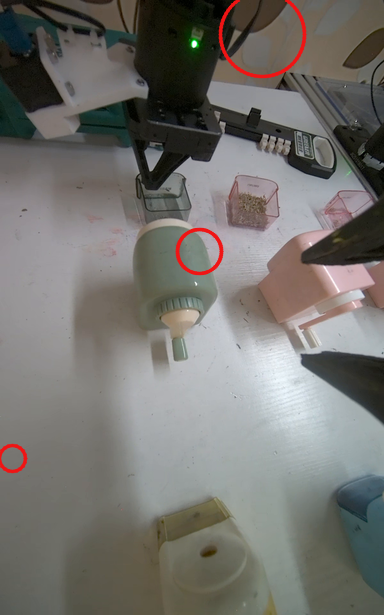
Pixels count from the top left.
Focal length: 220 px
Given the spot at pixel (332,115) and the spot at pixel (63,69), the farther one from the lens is the spot at pixel (332,115).
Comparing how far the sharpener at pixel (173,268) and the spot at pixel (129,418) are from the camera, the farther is the spot at pixel (129,418).
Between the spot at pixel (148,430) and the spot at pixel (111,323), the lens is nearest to the spot at pixel (148,430).
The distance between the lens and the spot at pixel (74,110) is 0.169 m.
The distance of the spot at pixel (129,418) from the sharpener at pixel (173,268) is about 0.128 m.
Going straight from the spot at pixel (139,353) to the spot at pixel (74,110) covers 0.205 m.
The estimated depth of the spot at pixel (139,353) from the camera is 0.199 m.
